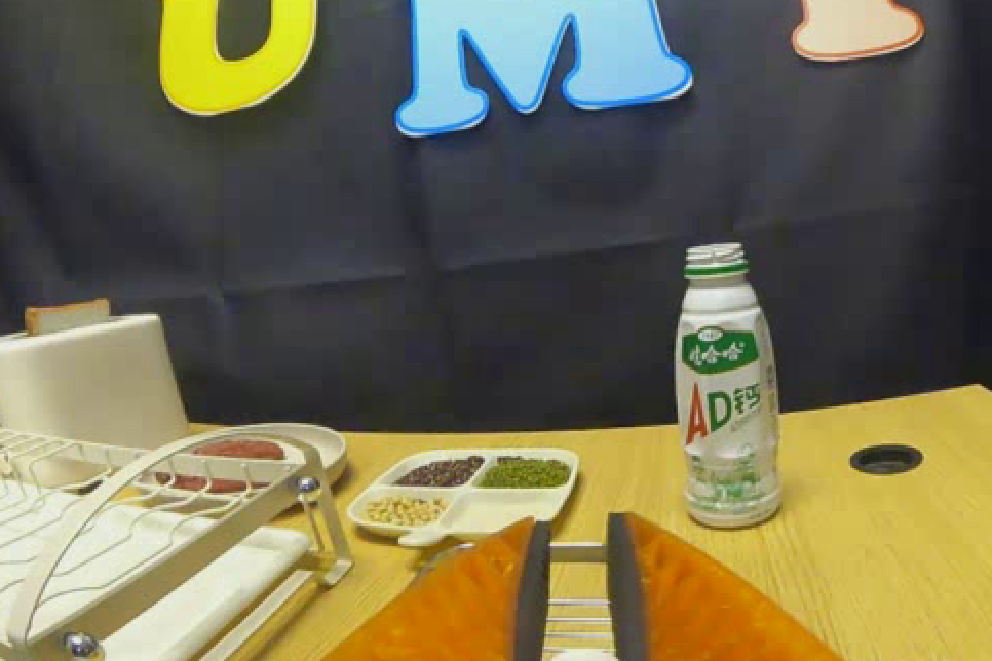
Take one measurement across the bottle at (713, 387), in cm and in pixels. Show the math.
Actual size ≈ 6.0 cm
Edge pixels: (674, 391), (776, 381)
Apparent size = sqrt((776 - 674)^2 + (391 - 381)^2) = 102 px
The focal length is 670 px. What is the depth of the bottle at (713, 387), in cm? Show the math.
Depth = focal length * actual size / apparent size = 670 * 6.0 / 102 = 39.4 cm
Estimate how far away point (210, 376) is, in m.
0.76
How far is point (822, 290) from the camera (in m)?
0.69
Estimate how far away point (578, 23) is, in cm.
72.6
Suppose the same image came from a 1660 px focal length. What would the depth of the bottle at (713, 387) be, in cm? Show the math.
Depth = focal length * actual size / apparent size = 1660 * 6.0 / 102 = 97.6 cm
